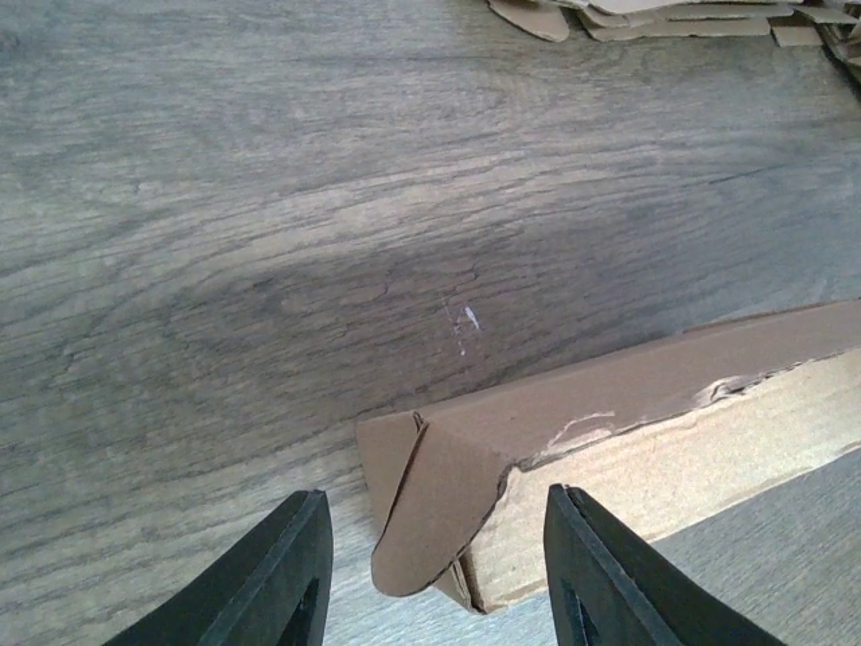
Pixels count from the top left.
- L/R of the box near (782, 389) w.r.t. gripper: right
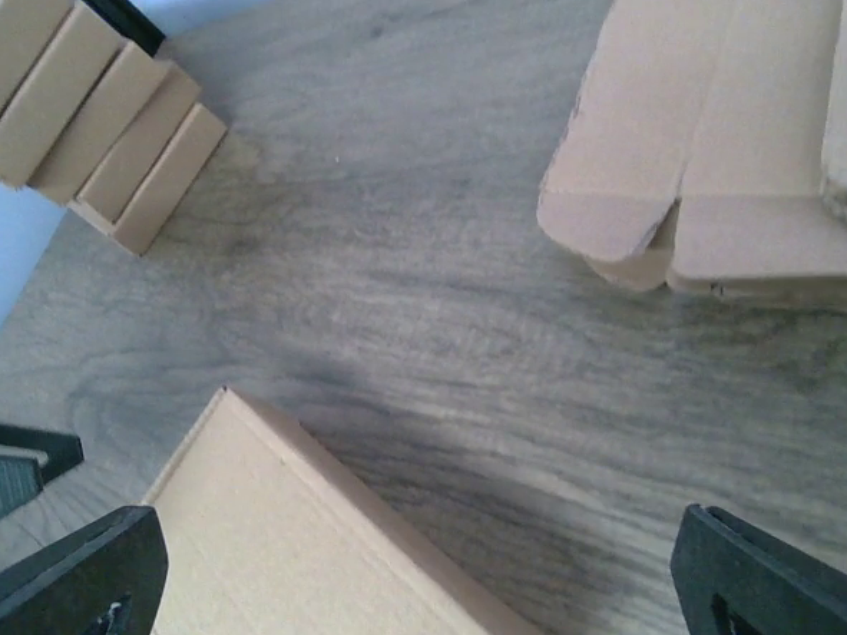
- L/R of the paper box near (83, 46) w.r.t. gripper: left
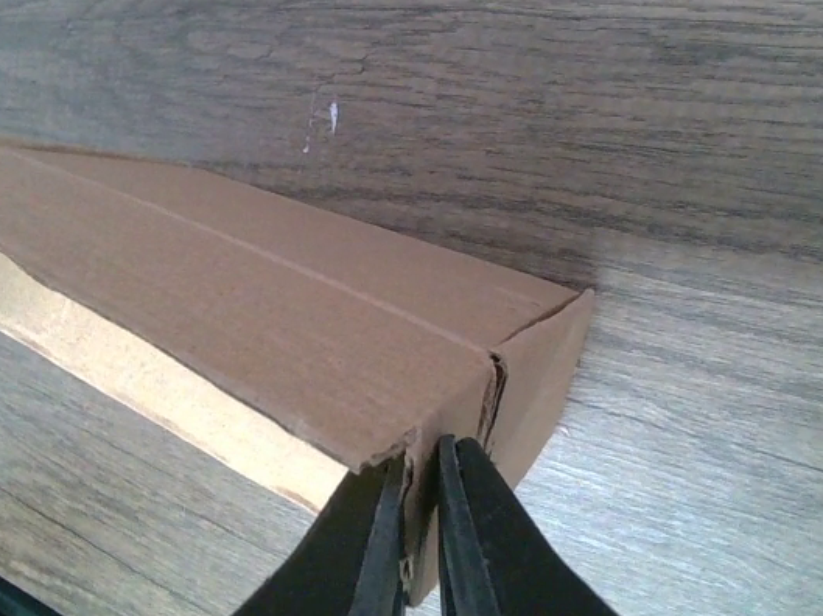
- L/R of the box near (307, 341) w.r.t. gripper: left
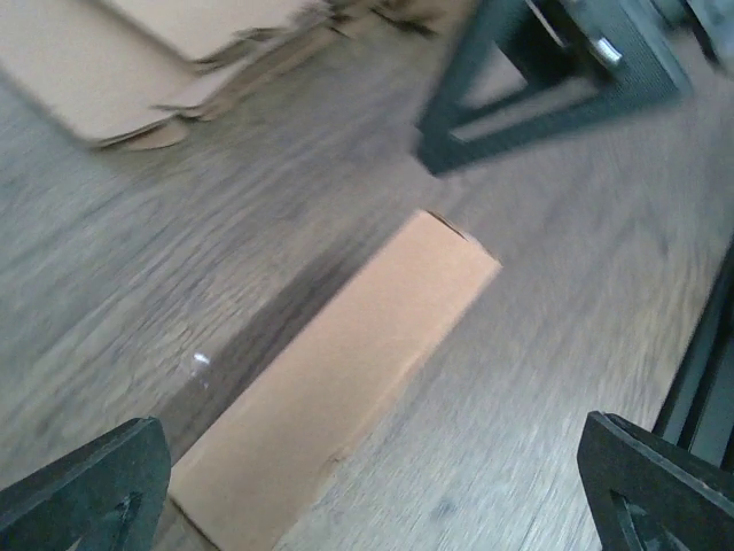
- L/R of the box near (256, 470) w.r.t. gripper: left
